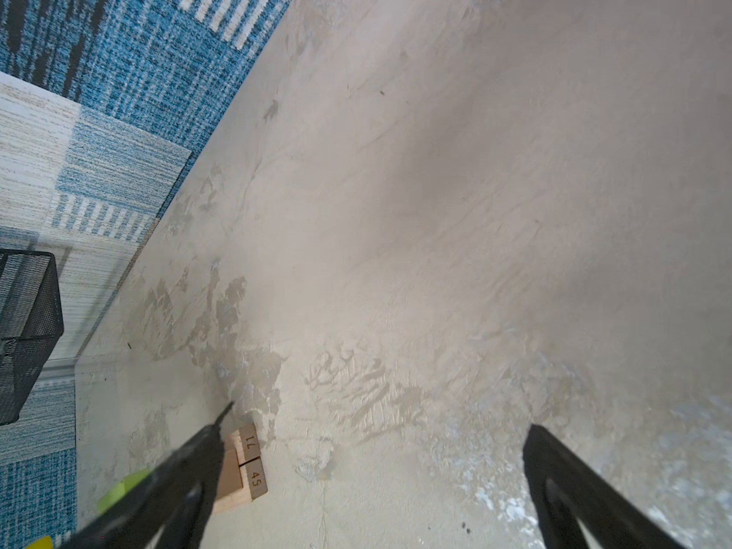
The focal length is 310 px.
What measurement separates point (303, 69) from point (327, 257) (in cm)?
16.1

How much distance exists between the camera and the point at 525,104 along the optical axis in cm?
15.4

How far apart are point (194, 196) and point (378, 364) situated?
31.7cm

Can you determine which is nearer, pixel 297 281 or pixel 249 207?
pixel 297 281

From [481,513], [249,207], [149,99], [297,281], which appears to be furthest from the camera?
[149,99]

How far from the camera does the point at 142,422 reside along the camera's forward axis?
1.395ft

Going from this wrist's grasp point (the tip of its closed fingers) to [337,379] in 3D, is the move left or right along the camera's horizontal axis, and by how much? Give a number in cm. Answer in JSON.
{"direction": "left", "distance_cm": 2.1}

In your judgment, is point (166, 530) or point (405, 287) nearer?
point (166, 530)

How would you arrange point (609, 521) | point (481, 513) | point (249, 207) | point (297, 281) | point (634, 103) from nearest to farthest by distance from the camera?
point (609, 521) < point (634, 103) < point (481, 513) < point (297, 281) < point (249, 207)

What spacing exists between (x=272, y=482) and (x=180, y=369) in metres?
0.188

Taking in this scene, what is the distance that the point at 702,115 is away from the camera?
114 mm

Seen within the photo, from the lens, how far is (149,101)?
353 millimetres

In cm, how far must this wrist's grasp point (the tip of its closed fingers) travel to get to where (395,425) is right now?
10.0

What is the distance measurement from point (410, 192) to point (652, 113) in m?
0.115

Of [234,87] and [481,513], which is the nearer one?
[481,513]

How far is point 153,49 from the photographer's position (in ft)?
1.038

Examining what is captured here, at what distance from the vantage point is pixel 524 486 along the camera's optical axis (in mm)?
143

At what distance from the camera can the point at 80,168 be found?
38.6 cm

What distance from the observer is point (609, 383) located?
0.126m

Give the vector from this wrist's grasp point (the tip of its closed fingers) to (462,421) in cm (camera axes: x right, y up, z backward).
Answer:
(5.0, -2.3, -6.7)

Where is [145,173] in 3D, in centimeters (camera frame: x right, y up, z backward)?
(-29.4, 12.7, -42.1)

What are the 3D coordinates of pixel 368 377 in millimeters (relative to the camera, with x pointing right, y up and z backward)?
(2, -62, -202)

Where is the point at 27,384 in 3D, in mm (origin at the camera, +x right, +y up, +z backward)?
(-505, -153, -477)

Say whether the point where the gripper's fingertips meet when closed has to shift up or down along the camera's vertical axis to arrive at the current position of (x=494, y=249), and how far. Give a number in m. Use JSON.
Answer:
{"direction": "up", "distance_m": 0.061}

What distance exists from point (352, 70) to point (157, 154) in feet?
1.027

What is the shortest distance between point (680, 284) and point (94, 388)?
788 mm

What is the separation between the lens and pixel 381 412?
0.194m
